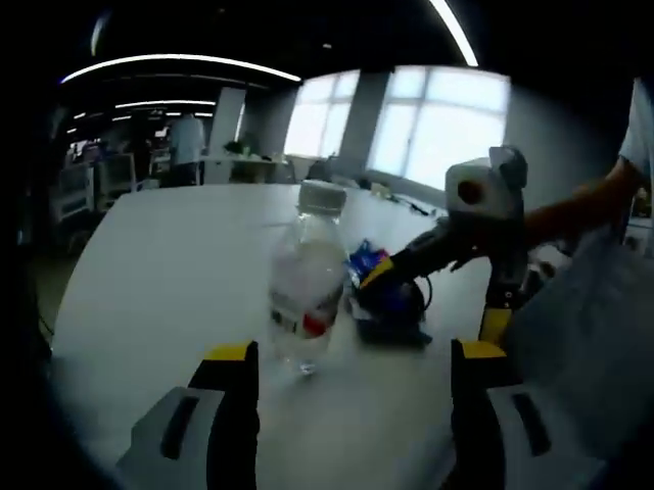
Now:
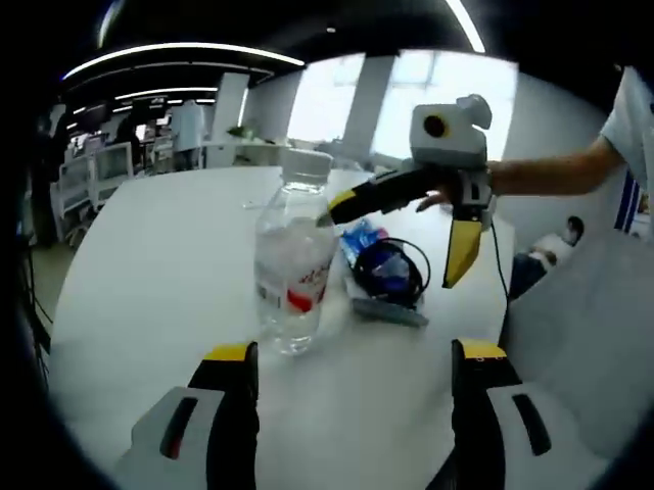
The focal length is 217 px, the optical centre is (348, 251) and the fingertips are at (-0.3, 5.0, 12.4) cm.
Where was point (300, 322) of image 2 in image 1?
[311, 344]
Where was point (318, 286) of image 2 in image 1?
[329, 310]
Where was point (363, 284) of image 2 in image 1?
[367, 304]
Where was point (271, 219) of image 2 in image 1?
[286, 247]
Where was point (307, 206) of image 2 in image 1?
[322, 236]
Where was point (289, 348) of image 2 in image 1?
[299, 369]
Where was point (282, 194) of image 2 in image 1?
[298, 223]
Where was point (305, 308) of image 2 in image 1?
[318, 333]
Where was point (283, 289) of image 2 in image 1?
[299, 314]
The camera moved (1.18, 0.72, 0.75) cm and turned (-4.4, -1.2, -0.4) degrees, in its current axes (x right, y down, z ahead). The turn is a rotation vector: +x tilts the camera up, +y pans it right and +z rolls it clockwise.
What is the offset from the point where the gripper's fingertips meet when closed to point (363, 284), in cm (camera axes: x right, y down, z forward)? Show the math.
Match in image 1: (367, 304)
Lens distortion: small
Corrected for the turn = (367, 304) rotated by (4.4, 1.2, 0.4) degrees = (371, 287)
Parallax in x = 371 - 363 = 8 px, too small to triangulate
Estimated depth: about 29.3 cm
Right of the camera = (x - centre x) * depth / focal length = (363 - 348) * 29.3 / 217 = 2.0 cm
Down from the camera = (y - centre y) * depth / focal length = (284 - 251) * 29.3 / 217 = 4.5 cm
Offset = (right, down, depth) - fingertips = (2.0, 4.5, 29.3) - (-0.3, 5.0, 12.4) = (2.3, -0.5, 16.9) cm
Between the fingers? no
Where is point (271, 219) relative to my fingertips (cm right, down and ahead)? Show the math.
Match in image 1: (286, 247)
Lens distortion: too large to triangulate
Estimated depth: about 13.1 cm
Right of the camera: about -4.9 cm
Down from the camera: about -2.0 cm
Offset = (right, down, depth) - fingertips = (-4.9, -2.0, 13.1) - (-0.3, 5.0, 12.4) = (-4.6, -7.0, 0.7) cm
Between the fingers? no
